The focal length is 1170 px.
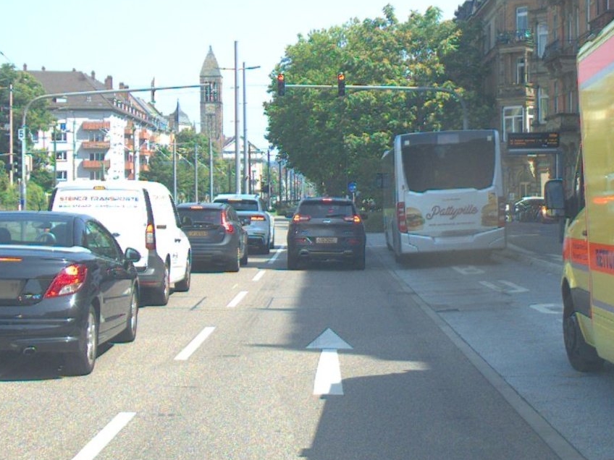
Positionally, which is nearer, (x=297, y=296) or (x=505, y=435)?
(x=505, y=435)

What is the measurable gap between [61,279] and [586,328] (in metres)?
4.56

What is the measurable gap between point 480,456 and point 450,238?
1990 cm

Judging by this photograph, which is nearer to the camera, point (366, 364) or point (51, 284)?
point (51, 284)

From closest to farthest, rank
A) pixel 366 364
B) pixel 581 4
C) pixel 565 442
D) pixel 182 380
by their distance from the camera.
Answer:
pixel 565 442 → pixel 182 380 → pixel 366 364 → pixel 581 4

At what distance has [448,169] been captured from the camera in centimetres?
2686

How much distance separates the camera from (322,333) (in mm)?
13944

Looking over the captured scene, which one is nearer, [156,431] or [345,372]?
[156,431]

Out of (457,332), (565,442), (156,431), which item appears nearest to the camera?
(565,442)

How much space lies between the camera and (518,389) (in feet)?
32.2

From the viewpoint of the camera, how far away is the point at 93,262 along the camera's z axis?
1048 cm

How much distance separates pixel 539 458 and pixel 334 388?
9.66 ft

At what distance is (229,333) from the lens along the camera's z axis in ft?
45.3

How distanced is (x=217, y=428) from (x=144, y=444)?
2.09 ft

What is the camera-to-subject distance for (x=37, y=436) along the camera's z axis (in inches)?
301

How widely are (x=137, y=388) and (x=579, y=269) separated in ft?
13.1

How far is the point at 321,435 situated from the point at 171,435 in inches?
38.8

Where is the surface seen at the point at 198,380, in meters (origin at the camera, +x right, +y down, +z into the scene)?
(-0.93, 1.24, 10.17)

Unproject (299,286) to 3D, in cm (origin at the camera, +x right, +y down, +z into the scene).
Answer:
(-15, 99, 2178)

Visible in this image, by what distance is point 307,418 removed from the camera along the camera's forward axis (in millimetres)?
8420

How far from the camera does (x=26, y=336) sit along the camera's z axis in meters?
9.98

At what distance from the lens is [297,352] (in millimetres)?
12110

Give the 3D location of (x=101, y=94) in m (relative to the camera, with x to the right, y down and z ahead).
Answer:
(-7.72, -4.87, 43.97)
